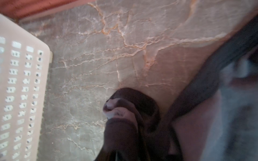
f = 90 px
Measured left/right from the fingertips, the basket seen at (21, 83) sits 5.6 in left.
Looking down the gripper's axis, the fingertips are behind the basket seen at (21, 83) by 1.7 in.
